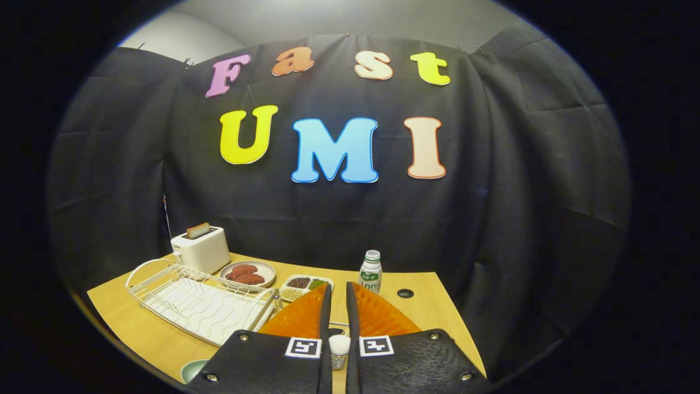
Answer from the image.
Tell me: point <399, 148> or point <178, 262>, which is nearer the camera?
Looks like point <178, 262>.
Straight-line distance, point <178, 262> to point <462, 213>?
Straight line: 42.3 inches.
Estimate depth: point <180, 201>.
Approximately 30.5 inches.
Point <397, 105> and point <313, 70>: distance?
My estimate is 16.2 inches.
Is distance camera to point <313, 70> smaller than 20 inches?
no
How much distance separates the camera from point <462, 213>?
That's 28.9 inches.
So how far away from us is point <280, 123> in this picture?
Around 29.2 inches.
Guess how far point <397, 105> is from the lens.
The camera is 28.2 inches from point <397, 105>.
